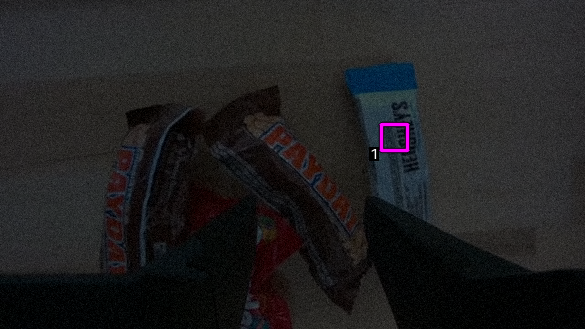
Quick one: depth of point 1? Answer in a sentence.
Point 1 has a depth from the camera of 128 mm.

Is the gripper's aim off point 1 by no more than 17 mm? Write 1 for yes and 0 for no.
0

